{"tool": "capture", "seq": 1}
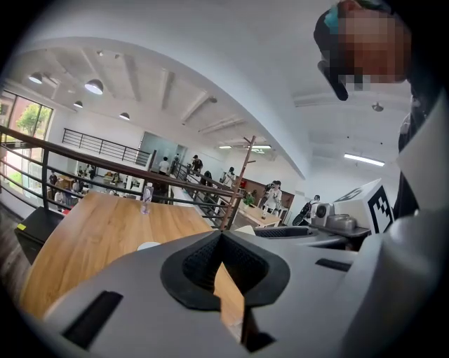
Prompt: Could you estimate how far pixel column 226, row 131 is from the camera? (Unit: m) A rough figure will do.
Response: 5.1

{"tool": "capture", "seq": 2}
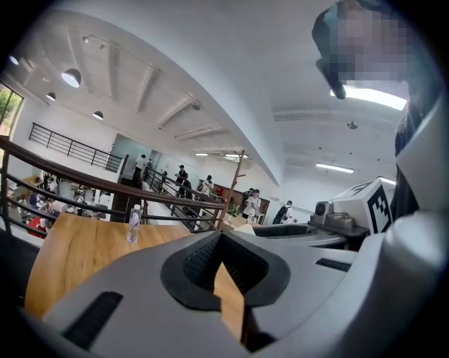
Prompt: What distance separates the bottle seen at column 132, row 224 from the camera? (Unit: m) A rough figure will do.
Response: 0.4

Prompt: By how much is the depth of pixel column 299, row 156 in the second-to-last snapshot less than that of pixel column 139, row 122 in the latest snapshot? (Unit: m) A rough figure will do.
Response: 1.7

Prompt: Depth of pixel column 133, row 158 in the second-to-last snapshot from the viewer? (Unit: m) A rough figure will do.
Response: 4.7

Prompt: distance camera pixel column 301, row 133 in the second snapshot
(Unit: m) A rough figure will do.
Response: 2.5

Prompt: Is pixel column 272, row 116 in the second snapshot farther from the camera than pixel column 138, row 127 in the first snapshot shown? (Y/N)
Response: N

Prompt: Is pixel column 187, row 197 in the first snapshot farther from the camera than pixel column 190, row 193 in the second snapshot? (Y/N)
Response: Y

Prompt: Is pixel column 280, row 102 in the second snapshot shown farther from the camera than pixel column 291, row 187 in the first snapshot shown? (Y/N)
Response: N

